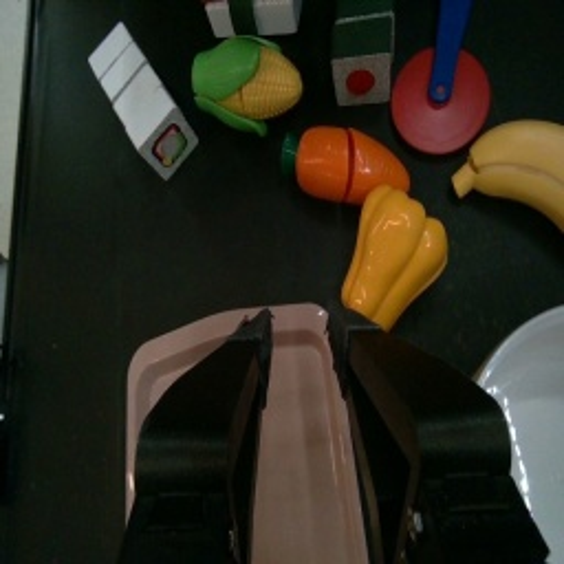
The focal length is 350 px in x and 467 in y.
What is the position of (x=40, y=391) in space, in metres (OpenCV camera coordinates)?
(-0.200, 0.068, 0.282)

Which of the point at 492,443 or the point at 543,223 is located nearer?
the point at 492,443

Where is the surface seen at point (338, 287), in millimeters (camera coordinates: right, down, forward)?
(36, 3, 231)

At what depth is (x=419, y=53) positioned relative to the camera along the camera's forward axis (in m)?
0.237

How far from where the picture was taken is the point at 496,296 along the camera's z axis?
8.00 inches

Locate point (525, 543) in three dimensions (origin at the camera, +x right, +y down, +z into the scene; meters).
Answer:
(0.044, 0.036, 0.062)

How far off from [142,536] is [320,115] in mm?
247

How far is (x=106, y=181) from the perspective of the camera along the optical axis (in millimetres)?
316

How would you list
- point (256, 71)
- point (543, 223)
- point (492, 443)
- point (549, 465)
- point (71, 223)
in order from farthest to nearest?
point (71, 223), point (256, 71), point (543, 223), point (549, 465), point (492, 443)

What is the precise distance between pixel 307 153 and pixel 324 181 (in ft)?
0.057

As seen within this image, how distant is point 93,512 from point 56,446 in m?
0.054

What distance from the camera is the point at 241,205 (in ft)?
0.881

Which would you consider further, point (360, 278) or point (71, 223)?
point (71, 223)

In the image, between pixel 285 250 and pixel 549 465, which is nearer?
pixel 549 465

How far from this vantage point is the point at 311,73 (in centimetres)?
27.8

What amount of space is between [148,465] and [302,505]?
0.159m

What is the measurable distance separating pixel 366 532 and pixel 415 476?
0.457 ft

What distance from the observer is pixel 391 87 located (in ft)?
0.830

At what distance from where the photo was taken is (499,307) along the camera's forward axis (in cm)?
20.1

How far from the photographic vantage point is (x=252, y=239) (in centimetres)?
25.9

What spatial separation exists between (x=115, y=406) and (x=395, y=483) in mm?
226

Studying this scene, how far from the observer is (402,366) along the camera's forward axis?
0.091 m

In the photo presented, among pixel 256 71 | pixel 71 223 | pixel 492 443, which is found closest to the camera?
pixel 492 443
